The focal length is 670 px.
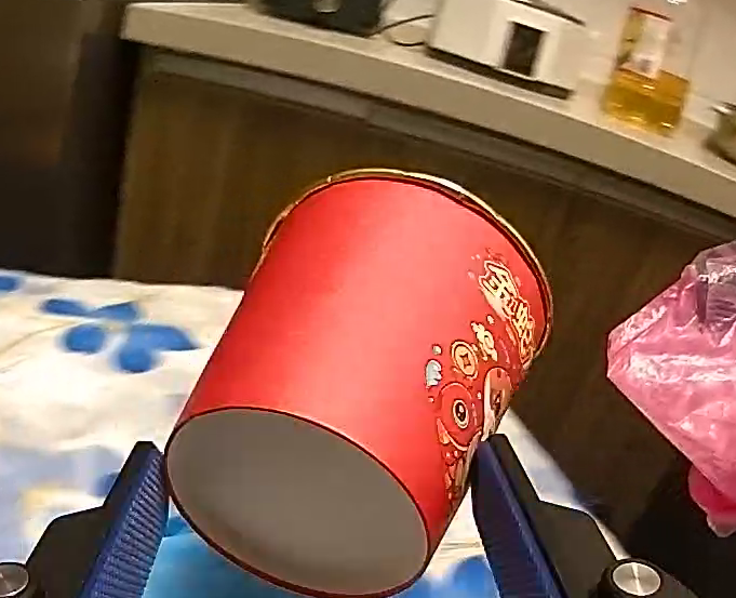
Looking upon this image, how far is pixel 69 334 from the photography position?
1.162 ft

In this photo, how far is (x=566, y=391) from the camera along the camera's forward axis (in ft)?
3.154

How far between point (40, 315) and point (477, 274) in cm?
31.7

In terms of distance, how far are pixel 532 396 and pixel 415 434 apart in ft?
2.975

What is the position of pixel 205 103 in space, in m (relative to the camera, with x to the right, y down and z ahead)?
(-0.213, -0.261, 0.832)

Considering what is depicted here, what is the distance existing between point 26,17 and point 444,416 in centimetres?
78.5

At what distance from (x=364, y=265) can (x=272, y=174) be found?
76.7cm

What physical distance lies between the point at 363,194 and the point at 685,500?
0.336 m

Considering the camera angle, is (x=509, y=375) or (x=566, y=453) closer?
(x=509, y=375)

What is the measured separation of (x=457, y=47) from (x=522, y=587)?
1040 mm

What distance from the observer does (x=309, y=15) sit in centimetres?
101.6

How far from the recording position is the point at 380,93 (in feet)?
2.611

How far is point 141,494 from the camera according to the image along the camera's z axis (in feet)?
0.329

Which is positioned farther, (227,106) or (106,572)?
(227,106)

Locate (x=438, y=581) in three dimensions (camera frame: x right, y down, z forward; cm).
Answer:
(3.3, 12.8, 27.9)

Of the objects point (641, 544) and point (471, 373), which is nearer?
point (471, 373)

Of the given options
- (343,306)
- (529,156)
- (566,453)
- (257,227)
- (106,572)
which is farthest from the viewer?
(566,453)

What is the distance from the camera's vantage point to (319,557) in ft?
0.376

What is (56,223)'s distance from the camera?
2.587ft

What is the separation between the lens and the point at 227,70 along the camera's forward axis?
811 millimetres

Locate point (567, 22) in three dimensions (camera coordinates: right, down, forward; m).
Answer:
(0.331, -0.447, 0.974)

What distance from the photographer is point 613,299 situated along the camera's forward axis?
89.4cm

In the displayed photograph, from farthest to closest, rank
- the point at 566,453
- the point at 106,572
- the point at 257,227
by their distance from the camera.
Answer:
the point at 566,453
the point at 257,227
the point at 106,572
